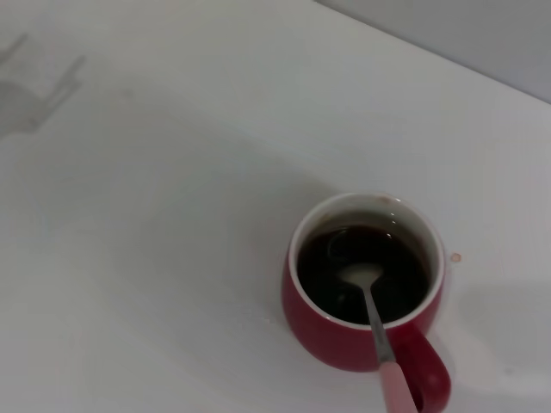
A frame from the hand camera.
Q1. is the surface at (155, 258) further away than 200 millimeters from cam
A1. Yes.

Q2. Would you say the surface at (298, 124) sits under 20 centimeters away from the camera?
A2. No.

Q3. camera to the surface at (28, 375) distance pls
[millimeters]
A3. Roughly 331 millimeters from the viewpoint.

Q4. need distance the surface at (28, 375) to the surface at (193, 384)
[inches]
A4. My estimate is 4.1 inches.

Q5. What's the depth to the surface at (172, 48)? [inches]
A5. The surface at (172, 48) sits about 18.0 inches away.

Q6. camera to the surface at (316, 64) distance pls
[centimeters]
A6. Around 44.1 centimeters.

